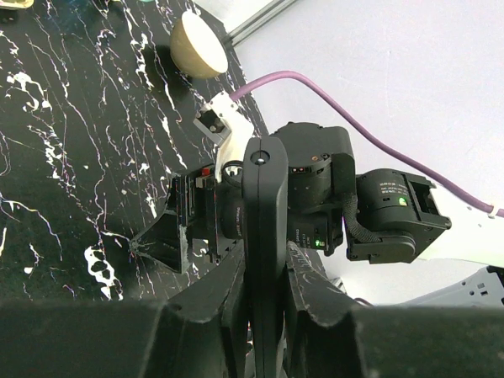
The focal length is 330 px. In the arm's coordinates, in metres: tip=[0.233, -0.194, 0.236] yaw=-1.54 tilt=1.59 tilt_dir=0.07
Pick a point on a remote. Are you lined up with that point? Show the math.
Remote: pixel (265, 194)
Going straight down, the gripper lands at: (21, 346)
Offset right in the image ≈ -0.049 m (measured parallel to the ground, though from here the point appears right of the landing spot)
Offset up in the image ≈ -0.026 m (measured parallel to the ground, though from here the point appears above the landing spot)
Image right, in the arm's axes = (cos(yaw), sin(yaw)) = (cos(-1.54), sin(-1.54)) = (0.031, -1.000)
Image up, in the arm's axes = (-sin(yaw), cos(yaw)) = (1.000, 0.031)
Move = offset right · image right + offset up · image up = -0.049 · (0.031, -1.000) + (-0.026) · (1.000, 0.031) = (-0.028, 0.048) m
New position = tip + move = (0.233, -0.194) + (-0.028, 0.048) = (0.205, -0.146) m
Length of the move = √((-0.028)² + 0.048²) = 0.056 m
Lined up (within 0.02 m)? 0.056 ≥ 0.02, so no
